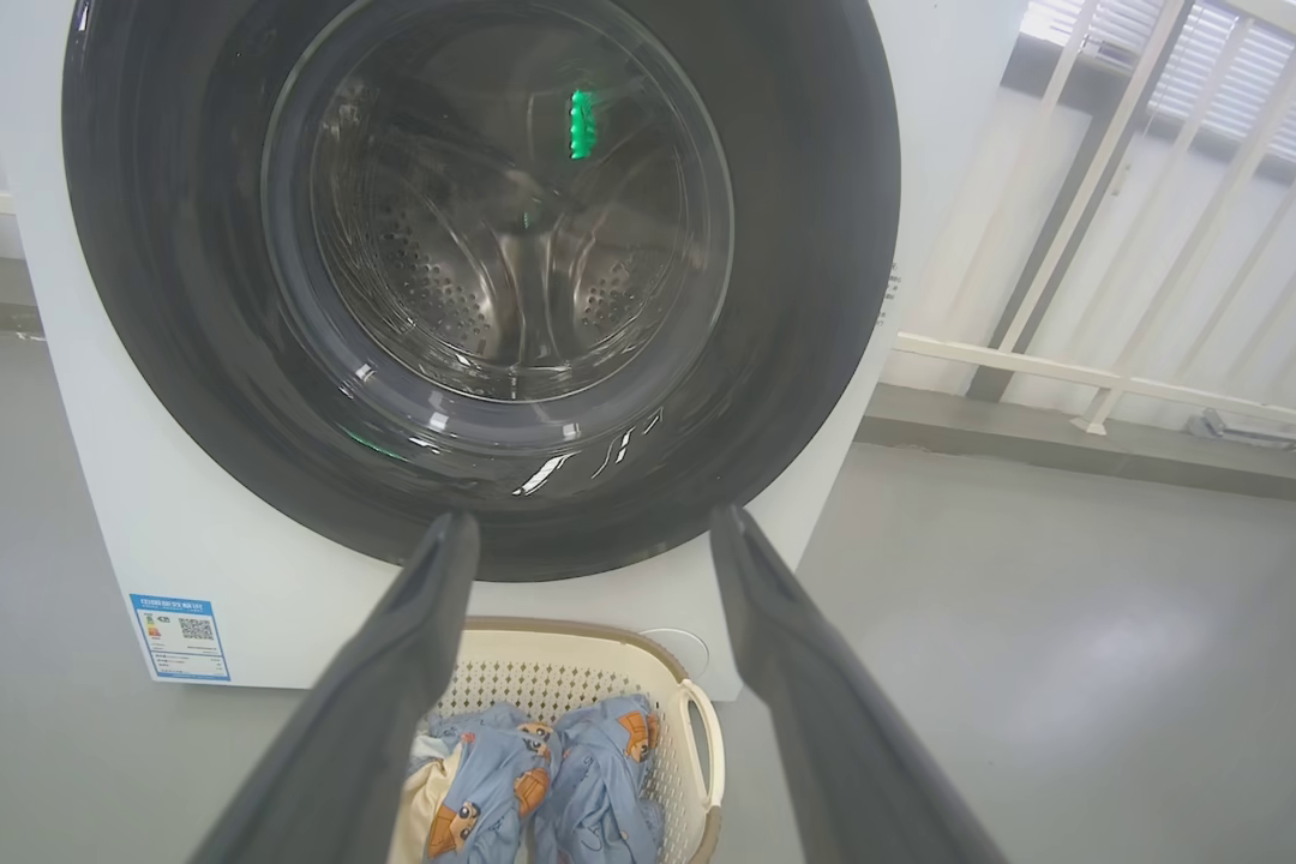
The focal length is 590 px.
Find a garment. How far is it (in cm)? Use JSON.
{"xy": [597, 826], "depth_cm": 47.7}
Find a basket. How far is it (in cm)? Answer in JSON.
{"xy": [549, 667], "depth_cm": 57.9}
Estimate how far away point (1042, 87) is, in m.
1.237
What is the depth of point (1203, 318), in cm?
146.5
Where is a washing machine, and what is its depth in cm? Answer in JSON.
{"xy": [463, 247], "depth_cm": 43.0}
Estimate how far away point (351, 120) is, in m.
0.360
